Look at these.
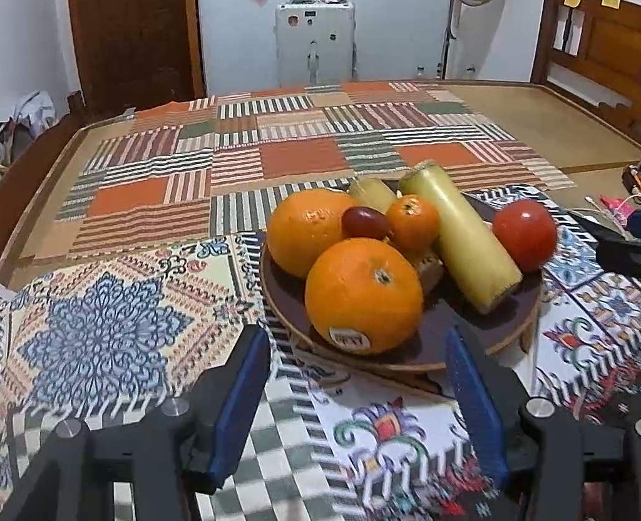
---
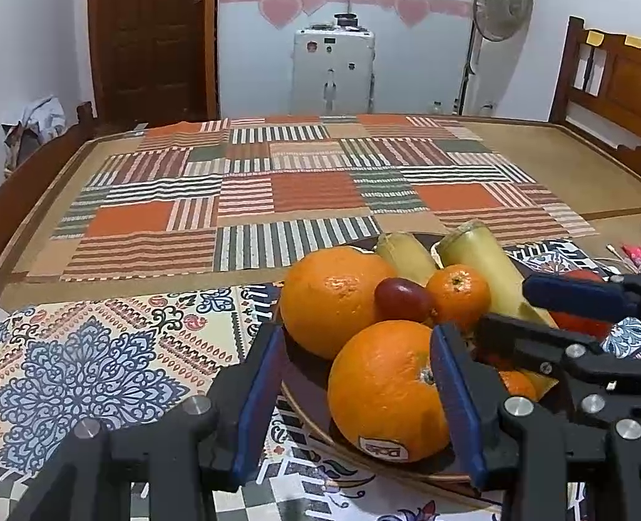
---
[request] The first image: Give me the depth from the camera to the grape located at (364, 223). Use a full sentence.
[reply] By my estimate, the grape located at (364, 223) is 21.5 centimetres from the camera.
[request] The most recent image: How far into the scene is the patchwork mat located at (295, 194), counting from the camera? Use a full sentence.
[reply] Relative to the camera, the patchwork mat located at (295, 194) sits at a depth of 78.1 centimetres.
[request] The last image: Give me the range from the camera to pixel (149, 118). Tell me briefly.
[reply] From the lens, pixel (149, 118) is about 238.4 centimetres away.
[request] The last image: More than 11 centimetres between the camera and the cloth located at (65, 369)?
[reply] Yes.
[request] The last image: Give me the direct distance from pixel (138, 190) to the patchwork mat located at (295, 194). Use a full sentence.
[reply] Pixel (138, 190) and the patchwork mat located at (295, 194) are 36.6 centimetres apart.
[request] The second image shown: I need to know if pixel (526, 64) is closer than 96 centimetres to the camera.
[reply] No.
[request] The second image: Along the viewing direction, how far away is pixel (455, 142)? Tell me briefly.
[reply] The picture puts pixel (455, 142) at a depth of 108.4 centimetres.
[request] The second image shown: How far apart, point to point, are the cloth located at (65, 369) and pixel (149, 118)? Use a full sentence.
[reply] Measured point to point, the cloth located at (65, 369) and pixel (149, 118) are 263.1 centimetres apart.
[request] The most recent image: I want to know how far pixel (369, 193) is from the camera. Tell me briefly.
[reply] The distance between the lens and pixel (369, 193) is 79.5 centimetres.
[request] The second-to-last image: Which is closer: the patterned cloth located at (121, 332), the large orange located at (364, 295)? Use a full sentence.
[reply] For the patterned cloth located at (121, 332) versus the large orange located at (364, 295), closer to the camera is the large orange.
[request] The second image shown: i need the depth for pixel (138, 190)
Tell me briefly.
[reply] Looking through the camera, pixel (138, 190) is about 79.4 centimetres away.
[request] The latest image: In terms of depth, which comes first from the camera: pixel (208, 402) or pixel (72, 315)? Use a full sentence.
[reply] The nearer to the camera, of pixel (208, 402) and pixel (72, 315), is pixel (208, 402).
